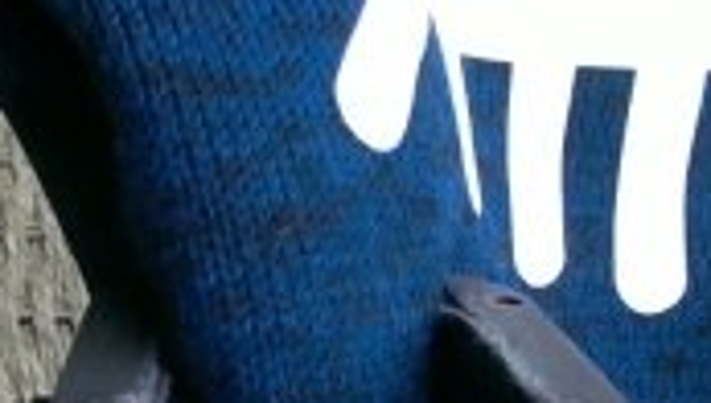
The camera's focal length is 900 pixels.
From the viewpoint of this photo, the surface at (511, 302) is ten centimetres away.
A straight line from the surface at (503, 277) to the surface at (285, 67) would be six centimetres long.
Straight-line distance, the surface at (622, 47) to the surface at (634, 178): two centimetres.
